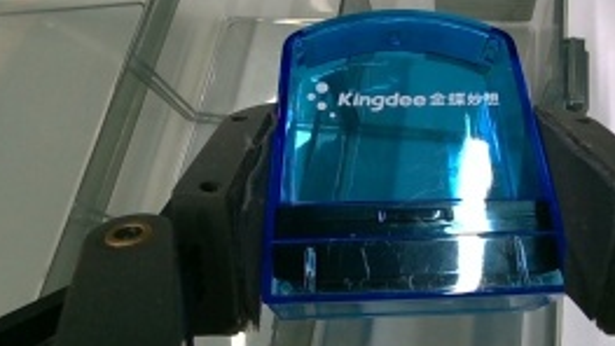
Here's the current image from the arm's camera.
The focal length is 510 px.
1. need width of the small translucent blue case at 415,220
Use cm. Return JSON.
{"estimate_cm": 5.0}
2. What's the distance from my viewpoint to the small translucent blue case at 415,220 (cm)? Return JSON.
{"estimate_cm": 8.7}
